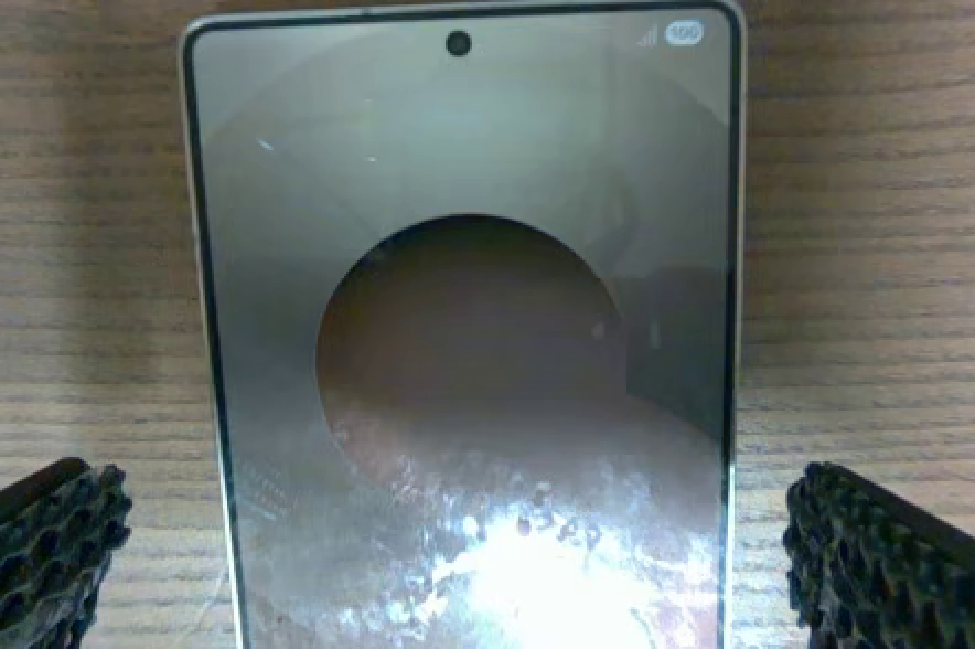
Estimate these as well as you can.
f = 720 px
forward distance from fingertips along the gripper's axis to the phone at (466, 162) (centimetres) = 2.0
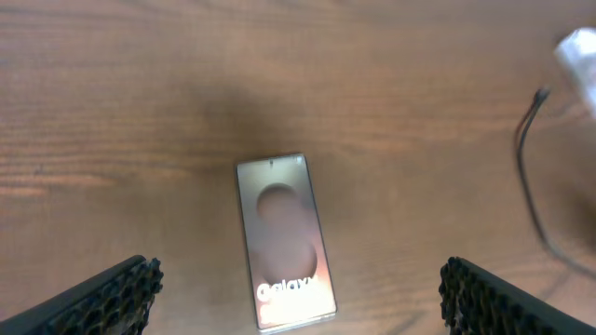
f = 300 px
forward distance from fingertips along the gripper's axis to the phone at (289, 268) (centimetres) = 14.9
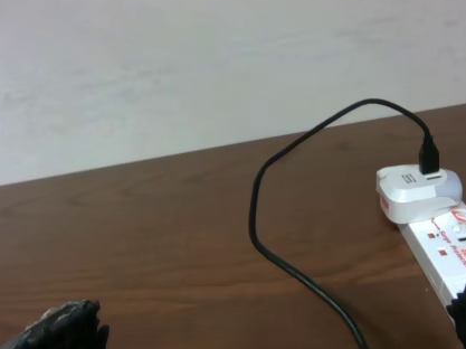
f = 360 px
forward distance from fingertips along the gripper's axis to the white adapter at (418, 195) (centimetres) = 22.4
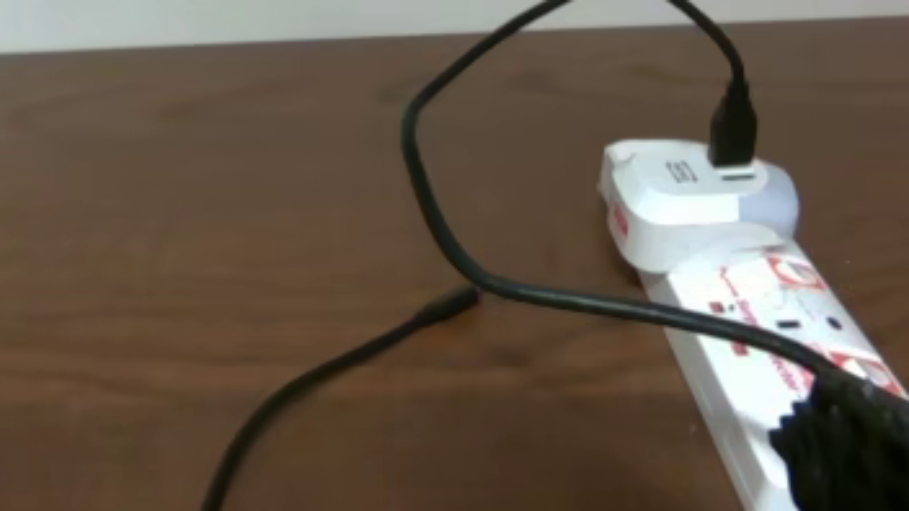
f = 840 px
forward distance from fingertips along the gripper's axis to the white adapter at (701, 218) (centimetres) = 21.9
